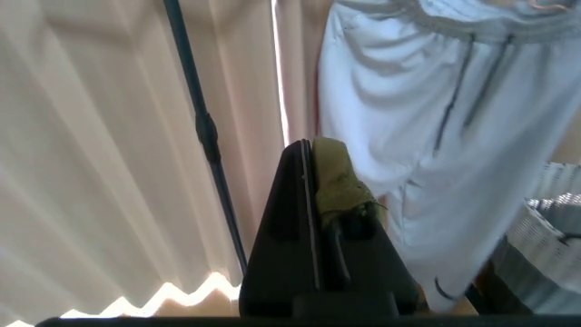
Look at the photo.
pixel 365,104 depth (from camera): 0.645 metres
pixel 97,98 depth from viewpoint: 0.603 metres
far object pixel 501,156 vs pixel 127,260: Pixel 127,260
